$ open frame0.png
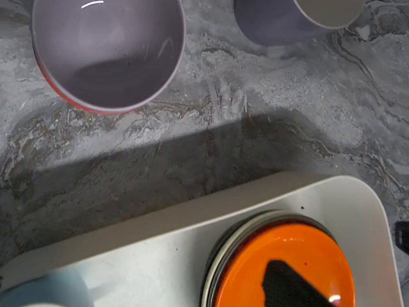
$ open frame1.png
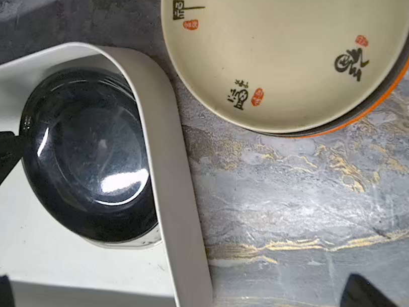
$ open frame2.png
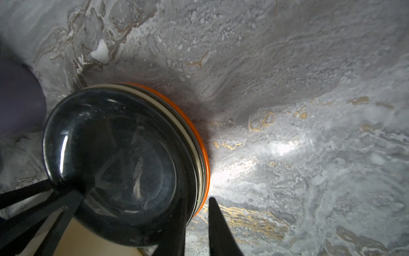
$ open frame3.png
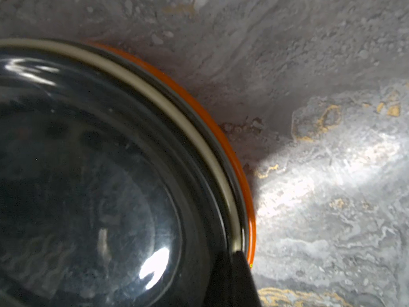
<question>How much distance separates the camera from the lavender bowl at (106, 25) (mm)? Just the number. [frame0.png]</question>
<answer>254</answer>
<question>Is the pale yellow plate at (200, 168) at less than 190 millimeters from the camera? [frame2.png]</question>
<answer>Yes.</answer>
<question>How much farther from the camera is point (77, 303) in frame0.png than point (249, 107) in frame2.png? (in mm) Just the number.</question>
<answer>71</answer>
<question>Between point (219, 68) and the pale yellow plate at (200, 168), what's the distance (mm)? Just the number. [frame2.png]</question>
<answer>77</answer>
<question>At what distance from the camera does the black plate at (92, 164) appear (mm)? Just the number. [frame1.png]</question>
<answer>295</answer>
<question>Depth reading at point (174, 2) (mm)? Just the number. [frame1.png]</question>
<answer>227</answer>
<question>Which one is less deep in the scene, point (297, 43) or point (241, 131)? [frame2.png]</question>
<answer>point (297, 43)</answer>
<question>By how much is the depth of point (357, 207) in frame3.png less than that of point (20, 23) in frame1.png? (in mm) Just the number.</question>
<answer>195</answer>
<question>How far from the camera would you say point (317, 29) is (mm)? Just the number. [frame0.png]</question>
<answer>281</answer>
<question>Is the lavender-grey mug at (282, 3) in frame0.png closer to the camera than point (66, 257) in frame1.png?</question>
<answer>Yes.</answer>
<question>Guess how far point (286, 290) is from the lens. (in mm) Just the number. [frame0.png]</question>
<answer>91</answer>
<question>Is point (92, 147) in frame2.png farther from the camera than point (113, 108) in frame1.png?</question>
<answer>No.</answer>
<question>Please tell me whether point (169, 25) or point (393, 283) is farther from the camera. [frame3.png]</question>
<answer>point (393, 283)</answer>
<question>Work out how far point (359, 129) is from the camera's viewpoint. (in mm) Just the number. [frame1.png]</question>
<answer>242</answer>
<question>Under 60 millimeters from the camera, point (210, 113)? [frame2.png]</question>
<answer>No.</answer>
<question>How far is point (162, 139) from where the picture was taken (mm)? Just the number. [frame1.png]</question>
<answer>232</answer>
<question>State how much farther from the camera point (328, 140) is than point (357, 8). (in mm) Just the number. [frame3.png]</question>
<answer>23</answer>
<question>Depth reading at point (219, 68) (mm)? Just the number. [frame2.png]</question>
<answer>116</answer>
